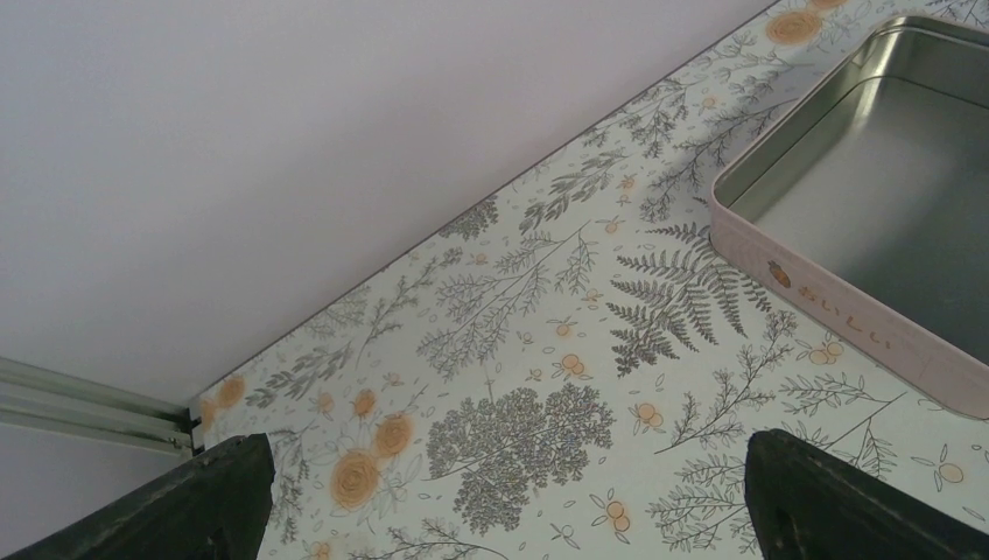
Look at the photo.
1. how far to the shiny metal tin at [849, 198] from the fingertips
34.6 cm
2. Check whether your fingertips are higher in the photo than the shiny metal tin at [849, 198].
no
